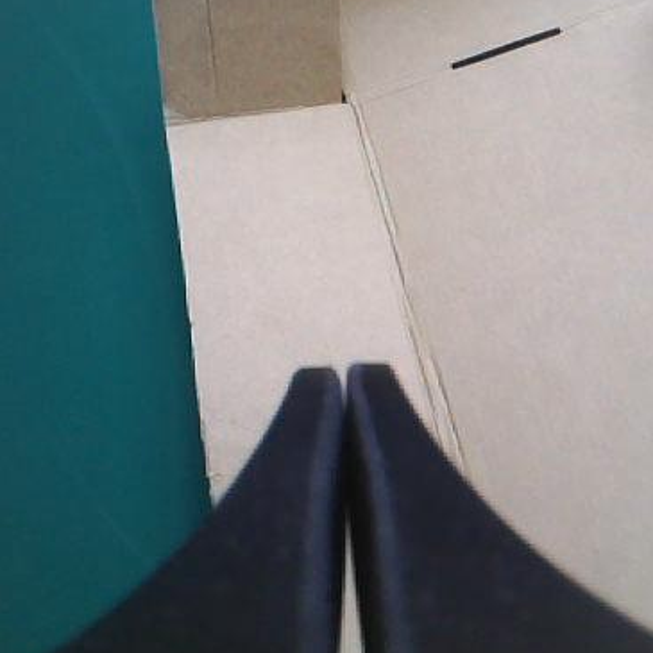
Gripper-to-teal-green cover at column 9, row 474 alignment offset, please. Answer: left 15.5 centimetres, then down 20.4 centimetres
What's the spacing between the jaw tips and the box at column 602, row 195? Answer: 32.2 centimetres
